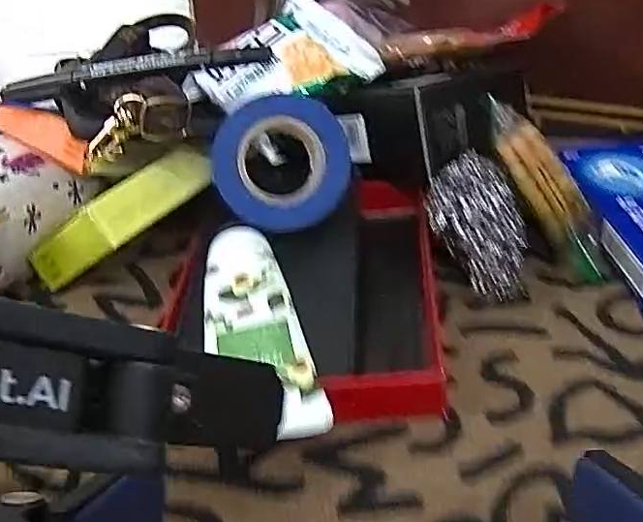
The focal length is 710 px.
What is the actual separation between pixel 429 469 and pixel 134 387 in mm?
128

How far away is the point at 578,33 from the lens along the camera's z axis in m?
0.38

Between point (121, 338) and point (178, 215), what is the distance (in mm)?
261

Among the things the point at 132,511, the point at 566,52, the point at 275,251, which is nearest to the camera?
the point at 132,511

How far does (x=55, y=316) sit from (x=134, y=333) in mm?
15

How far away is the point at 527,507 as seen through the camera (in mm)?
191

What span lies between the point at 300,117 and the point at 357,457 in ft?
0.47

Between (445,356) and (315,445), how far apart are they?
6.0 centimetres

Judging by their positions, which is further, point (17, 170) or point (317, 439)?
point (17, 170)

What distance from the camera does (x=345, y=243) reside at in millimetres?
290

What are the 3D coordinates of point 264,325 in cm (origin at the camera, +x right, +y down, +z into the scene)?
(-1.8, 2.1, 23.5)

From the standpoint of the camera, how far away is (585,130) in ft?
1.31

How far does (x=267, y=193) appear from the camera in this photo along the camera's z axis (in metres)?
0.30

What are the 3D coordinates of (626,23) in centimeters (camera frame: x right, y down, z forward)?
(16.9, -13.5, 36.6)

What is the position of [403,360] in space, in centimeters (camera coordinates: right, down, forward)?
(2.8, 3.4, 24.8)

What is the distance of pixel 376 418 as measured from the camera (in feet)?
0.75

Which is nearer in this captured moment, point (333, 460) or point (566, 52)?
point (333, 460)

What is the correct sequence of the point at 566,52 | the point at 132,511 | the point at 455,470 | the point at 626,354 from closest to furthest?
the point at 132,511 → the point at 455,470 → the point at 626,354 → the point at 566,52

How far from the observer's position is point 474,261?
26.2cm

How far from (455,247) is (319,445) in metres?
0.09

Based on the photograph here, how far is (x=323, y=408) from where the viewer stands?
20.7 cm

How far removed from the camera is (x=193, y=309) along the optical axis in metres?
0.27
